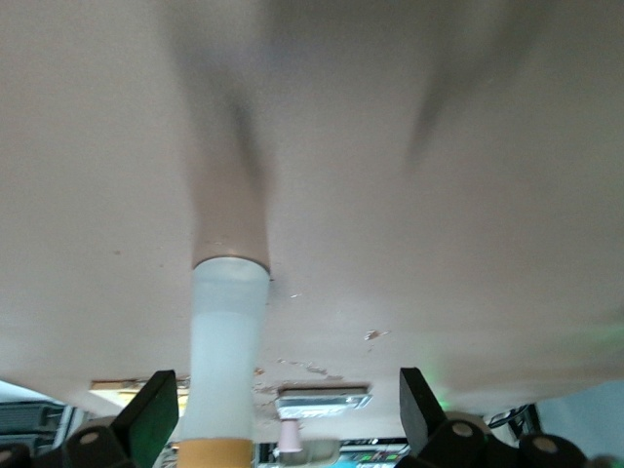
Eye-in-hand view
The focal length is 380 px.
Q1. Which is the more distant of the spot at pixel x=174, y=79 and the spot at pixel x=75, y=172? Use a full sentence.
A1. Out of the spot at pixel x=174, y=79 and the spot at pixel x=75, y=172, the one further from the camera is the spot at pixel x=75, y=172.

Q2. How much is the distance from the spot at pixel x=174, y=79 to the spot at pixel x=517, y=179? Use a full sentence.
A2. Taking depth into account, the spot at pixel x=174, y=79 and the spot at pixel x=517, y=179 are 8.8 inches apart.

Q3. How far away does the spot at pixel x=106, y=394 sit from the point where this was shot? Use a full sentence.
A3. The z-distance from the camera to the spot at pixel x=106, y=394 is 27.9 inches.

Q4. Who's closer to the camera, the spot at pixel x=183, y=297 or the spot at pixel x=93, y=389? Use a full sentence.
A4. Of the two, the spot at pixel x=183, y=297 and the spot at pixel x=93, y=389, the one nearest the camera is the spot at pixel x=183, y=297.

Q5. Looking at this photo, what's the depth of the spot at pixel x=517, y=179? Use a full sentence.
A5. The image puts the spot at pixel x=517, y=179 at a depth of 10.0 inches.

Q6. does the spot at pixel x=351, y=48 sit further than 9 inches away from the lens
(yes/no)
A6. no

Q7. Not the pixel distance, the real one: how far is the spot at pixel x=93, y=389 from the spot at pixel x=106, y=394? Use a full sentence.
A7. In the real scene, the spot at pixel x=93, y=389 and the spot at pixel x=106, y=394 are separated by 1.2 inches, point to point.

